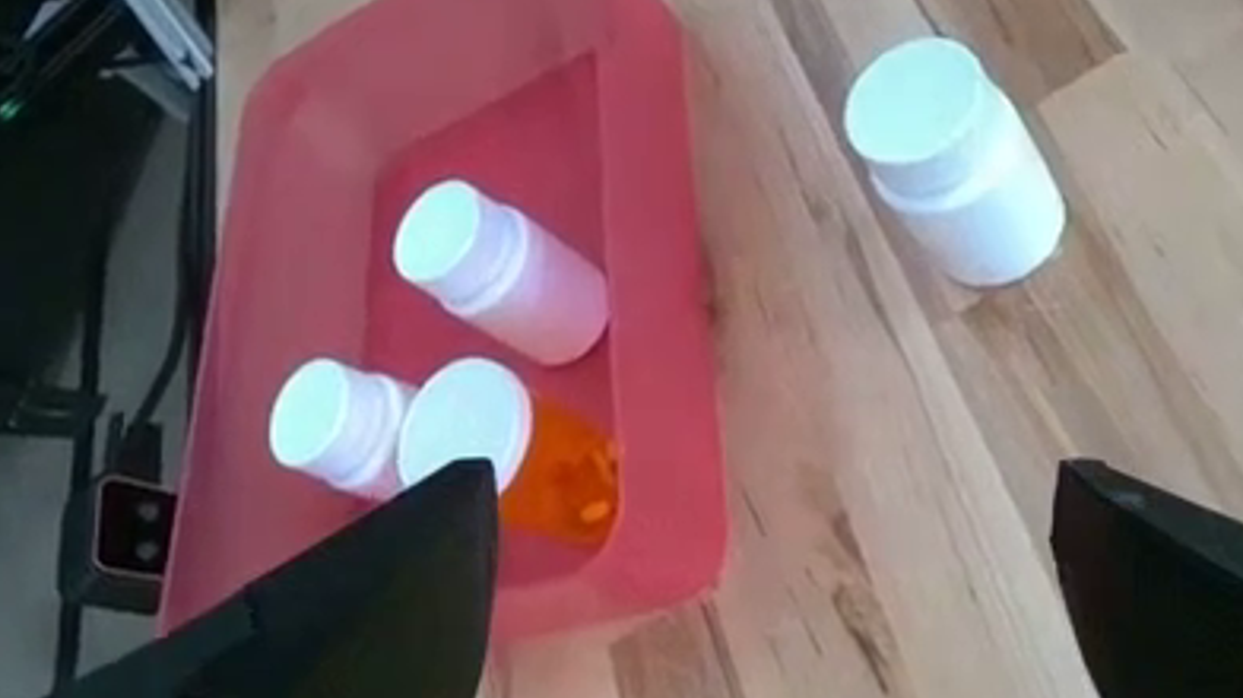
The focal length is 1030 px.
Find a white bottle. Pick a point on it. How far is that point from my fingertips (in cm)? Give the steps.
Where the fingertips would meet: at (793, 498), depth ≈ 10.9 cm
White bottle: at (933, 125), depth ≈ 24.4 cm
Forward = object depth - fingertip depth = 24.4 - 10.9 = 13.5 cm
Right of the fingertips ≈ 4.6 cm
Down from the fingertips ≈ -6.5 cm
Straight-line distance = √(forward² + right² + down²) = √(13.5² + 4.6² + (-6.5)²) = 15.7 cm
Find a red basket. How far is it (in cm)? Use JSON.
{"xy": [496, 80], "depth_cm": 44.5}
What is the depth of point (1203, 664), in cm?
8.1
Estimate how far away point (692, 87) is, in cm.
39.5
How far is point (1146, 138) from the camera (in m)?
0.289
